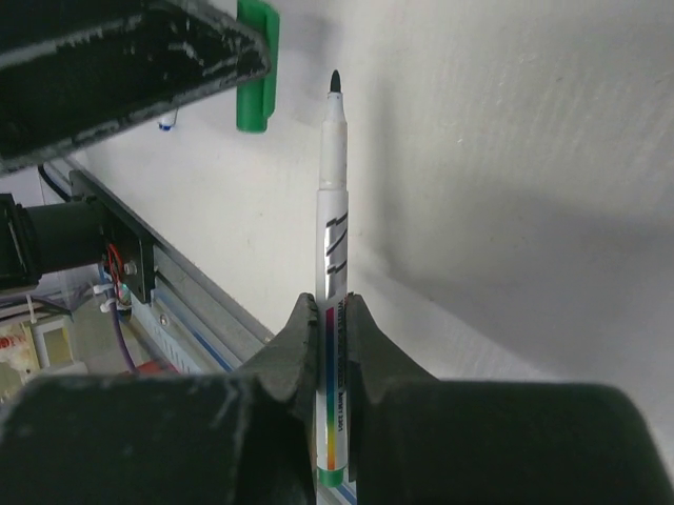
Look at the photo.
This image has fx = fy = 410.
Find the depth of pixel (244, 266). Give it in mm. About 233 mm.
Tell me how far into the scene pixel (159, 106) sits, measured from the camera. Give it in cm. About 11.9 cm.
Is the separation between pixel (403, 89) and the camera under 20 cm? Yes.
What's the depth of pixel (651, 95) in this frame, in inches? About 3.6 in.
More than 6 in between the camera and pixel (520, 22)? No.
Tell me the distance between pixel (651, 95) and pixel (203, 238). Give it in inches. About 9.2 in.
